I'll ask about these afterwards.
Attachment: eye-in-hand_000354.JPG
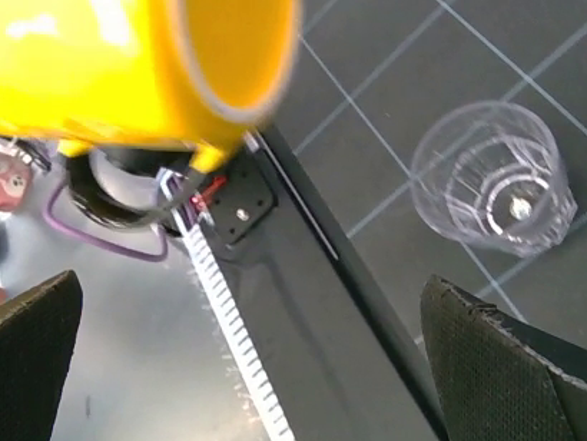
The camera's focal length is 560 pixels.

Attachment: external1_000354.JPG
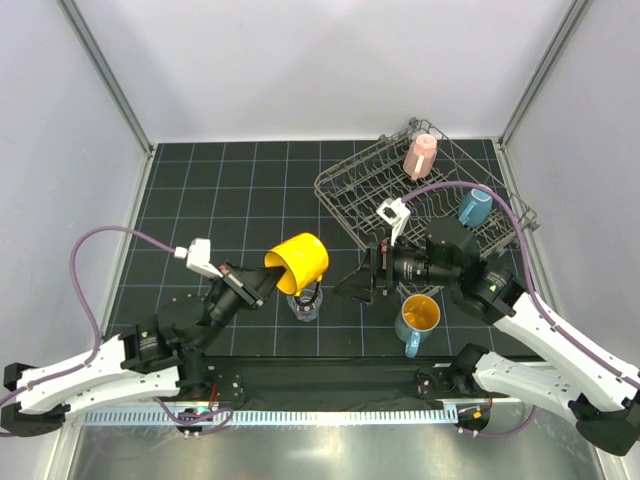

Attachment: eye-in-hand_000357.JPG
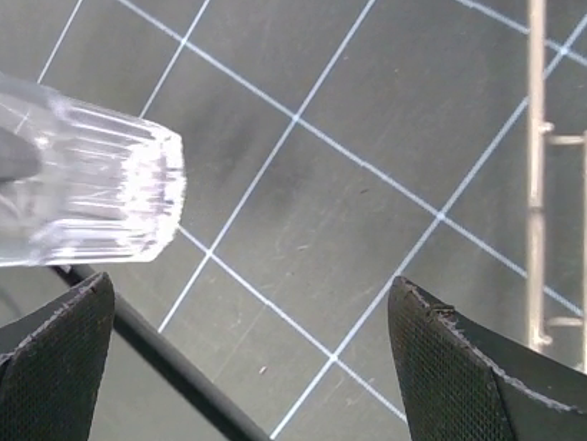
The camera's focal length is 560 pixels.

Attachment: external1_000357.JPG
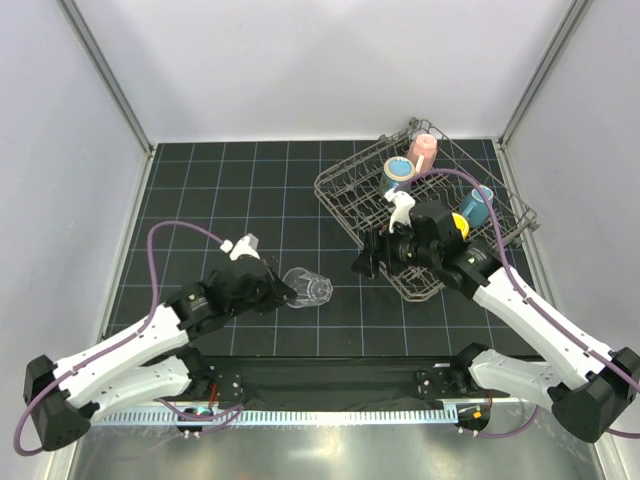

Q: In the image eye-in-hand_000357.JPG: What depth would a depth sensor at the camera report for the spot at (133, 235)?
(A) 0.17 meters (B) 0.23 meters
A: B
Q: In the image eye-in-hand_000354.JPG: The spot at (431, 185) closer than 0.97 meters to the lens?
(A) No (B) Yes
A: B
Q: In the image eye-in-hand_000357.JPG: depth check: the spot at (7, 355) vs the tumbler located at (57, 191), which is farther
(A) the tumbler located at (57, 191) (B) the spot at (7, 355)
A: A
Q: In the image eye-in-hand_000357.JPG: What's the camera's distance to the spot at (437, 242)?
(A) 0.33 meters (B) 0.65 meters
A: A
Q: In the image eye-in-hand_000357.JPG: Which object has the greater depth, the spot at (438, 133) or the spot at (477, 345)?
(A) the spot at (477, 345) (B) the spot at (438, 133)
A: B
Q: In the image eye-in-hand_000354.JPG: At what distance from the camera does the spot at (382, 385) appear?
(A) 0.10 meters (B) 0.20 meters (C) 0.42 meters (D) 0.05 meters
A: C
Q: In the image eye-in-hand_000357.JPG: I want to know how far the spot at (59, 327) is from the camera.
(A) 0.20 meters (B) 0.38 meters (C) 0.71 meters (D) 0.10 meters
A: D
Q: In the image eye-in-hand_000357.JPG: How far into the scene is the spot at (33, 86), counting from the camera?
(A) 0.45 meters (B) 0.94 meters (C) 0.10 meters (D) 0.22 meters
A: D
